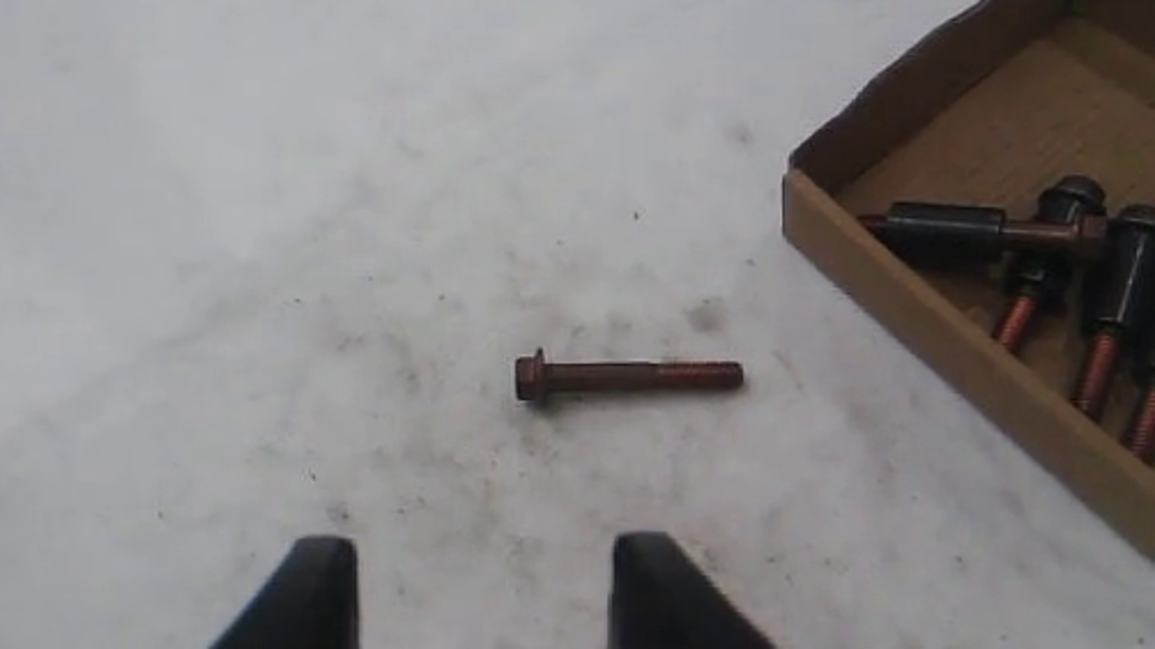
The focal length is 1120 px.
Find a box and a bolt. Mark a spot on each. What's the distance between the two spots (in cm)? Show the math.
Box: pixel (944, 330), depth ~ 33.3 cm
Bolt: pixel (629, 376), depth ~ 36.6 cm
Gap in the image plane ~ 9.0 cm
Depth gap = 36.6 - 33.3 = 3.3 cm
Distance = sqrt(gap in the image plane**2 + depth gap**2) = sqrt(9.0**2 + 3.3**2) = 9.6 cm
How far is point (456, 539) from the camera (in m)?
0.36
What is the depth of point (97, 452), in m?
0.40
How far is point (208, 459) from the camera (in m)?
0.39
